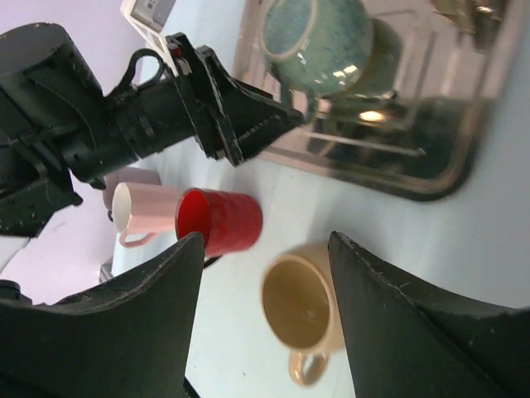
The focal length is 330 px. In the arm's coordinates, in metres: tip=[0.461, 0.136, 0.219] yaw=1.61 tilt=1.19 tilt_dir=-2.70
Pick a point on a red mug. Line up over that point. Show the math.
Red mug: pixel (227, 217)
Where the gripper would land: (426, 239)
Offset right in the image ~ -0.211 m
Offset up in the image ~ 0.029 m
Image right, in the arm's axes = (cos(yaw), sin(yaw)) = (cos(1.61), sin(1.61)) = (-0.039, 0.999)
Image up, in the arm's axes = (-sin(yaw), cos(yaw)) = (-0.999, -0.039)
Move = offset right * image right + offset up * image up = -0.211 * (-0.039, 0.999) + 0.029 * (-0.999, -0.039) = (-0.021, -0.212) m
Goal = tip + move = (0.461, 0.136) + (-0.021, -0.212) = (0.440, -0.076) m
Distance to move = sqrt((-0.021)**2 + (-0.212)**2) = 0.213 m
Lined up before moving (within 0.02 m)? 0.213 >= 0.02, so no
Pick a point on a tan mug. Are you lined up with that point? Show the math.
Tan mug: pixel (299, 302)
Where the gripper would land: (426, 239)
Offset right in the image ~ -0.114 m
Offset up in the image ~ -0.063 m
Image right, in the arm's axes = (cos(yaw), sin(yaw)) = (cos(1.61), sin(1.61)) = (-0.039, 0.999)
Image up, in the arm's axes = (-sin(yaw), cos(yaw)) = (-0.999, -0.039)
Move = offset right * image right + offset up * image up = -0.114 * (-0.039, 0.999) + (-0.063) * (-0.999, -0.039) = (0.067, -0.111) m
Goal = tip + move = (0.461, 0.136) + (0.067, -0.111) = (0.528, 0.025) m
Distance to move = sqrt(0.067**2 + (-0.111)**2) = 0.130 m
Lined up (within 0.02 m)? 0.130 >= 0.02, so no
